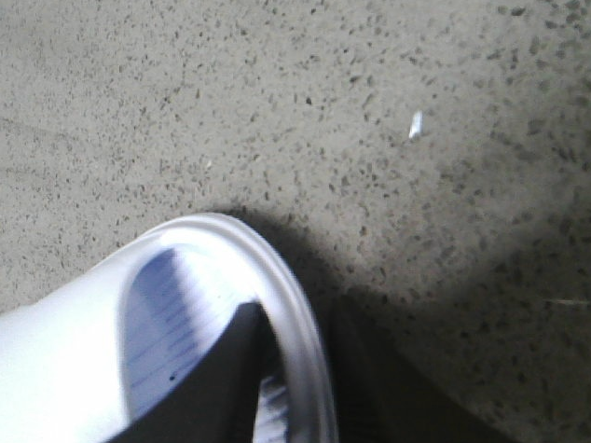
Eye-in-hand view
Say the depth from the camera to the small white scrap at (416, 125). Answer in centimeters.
Looks like 12.3 centimeters.
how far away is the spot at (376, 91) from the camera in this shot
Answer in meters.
Looks like 0.131 meters.
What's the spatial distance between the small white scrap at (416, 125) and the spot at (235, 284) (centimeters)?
That's roughly 6.7 centimeters.
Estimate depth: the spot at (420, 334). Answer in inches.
Around 4.6 inches.
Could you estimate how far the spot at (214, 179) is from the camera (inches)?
Estimated at 6.5 inches.
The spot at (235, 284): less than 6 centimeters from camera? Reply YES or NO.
NO.
